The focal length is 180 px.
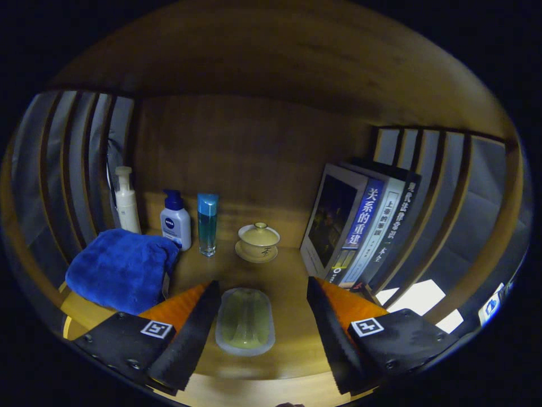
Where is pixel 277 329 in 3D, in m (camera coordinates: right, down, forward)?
(0.011, 0.211, 0.211)

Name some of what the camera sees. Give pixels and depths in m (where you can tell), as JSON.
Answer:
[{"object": "slim cream pump bottle", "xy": [126, 199], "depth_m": 0.290}, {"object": "warm brown countertop", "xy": [288, 282], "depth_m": 0.324}, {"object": "folded blue towel", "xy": [122, 269], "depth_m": 0.188}, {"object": "tall blue bottle", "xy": [207, 224], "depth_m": 0.330}, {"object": "pale oblong soap dish", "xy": [245, 321]}, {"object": "dark blue cap", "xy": [174, 202], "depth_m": 0.315}]

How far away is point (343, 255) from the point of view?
25.8cm

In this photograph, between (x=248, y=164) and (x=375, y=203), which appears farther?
(x=248, y=164)

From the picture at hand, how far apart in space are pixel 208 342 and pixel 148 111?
0.507m

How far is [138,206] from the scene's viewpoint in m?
0.383

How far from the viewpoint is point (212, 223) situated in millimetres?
334

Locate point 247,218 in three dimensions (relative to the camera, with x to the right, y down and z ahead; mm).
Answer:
(-54, 39, 413)

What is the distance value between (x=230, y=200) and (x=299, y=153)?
0.615ft

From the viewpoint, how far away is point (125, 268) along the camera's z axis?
19.0cm

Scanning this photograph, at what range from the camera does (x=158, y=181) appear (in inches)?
14.36

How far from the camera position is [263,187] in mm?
389

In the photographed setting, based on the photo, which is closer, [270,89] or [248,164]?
[270,89]

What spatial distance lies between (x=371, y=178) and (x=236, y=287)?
0.960 feet

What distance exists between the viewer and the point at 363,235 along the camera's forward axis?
0.245 meters

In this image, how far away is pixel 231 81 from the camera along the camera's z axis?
0.229 meters

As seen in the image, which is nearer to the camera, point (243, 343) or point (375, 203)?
point (243, 343)

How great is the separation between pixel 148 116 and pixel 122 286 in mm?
386
